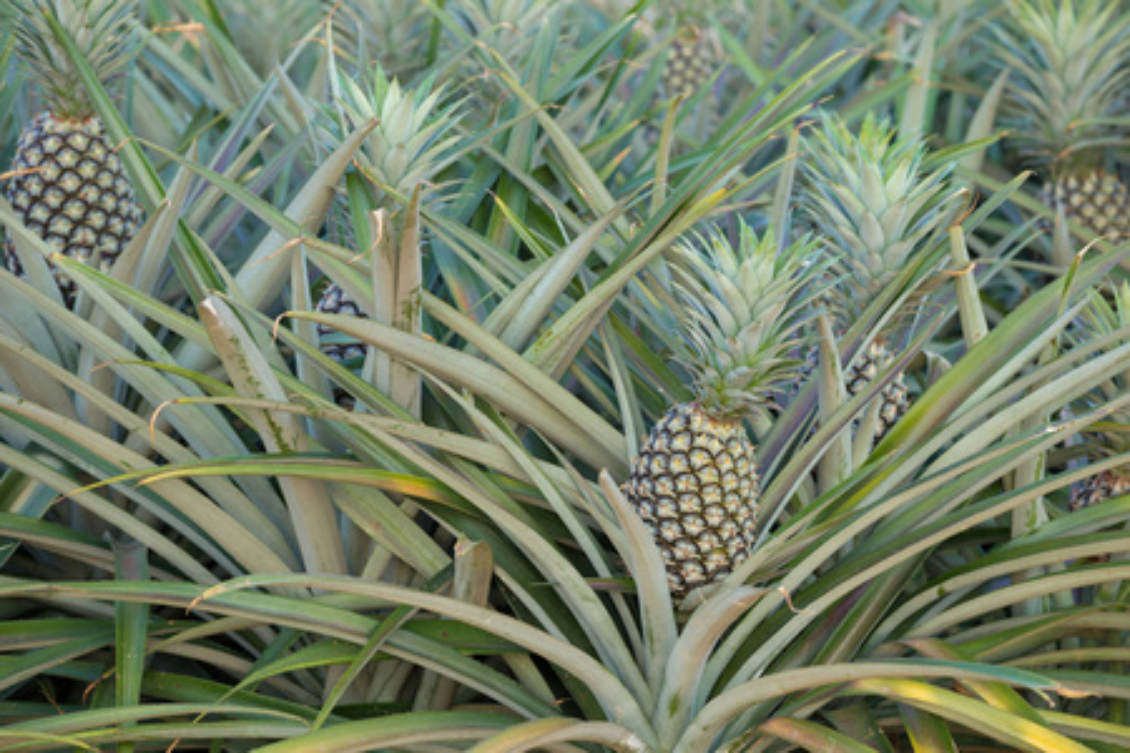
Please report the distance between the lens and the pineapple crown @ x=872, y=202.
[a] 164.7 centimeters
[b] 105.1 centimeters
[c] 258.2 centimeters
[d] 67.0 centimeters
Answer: a
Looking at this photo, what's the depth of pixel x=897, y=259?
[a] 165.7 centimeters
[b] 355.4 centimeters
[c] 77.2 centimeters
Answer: a
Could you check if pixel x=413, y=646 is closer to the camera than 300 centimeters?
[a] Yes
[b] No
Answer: a
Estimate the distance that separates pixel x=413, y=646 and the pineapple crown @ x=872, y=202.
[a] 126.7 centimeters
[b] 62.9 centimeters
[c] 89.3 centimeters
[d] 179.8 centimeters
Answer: b
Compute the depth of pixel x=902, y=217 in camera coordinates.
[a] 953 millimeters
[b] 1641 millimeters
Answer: b
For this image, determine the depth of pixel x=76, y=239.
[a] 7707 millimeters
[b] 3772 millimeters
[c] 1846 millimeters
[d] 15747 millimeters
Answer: c
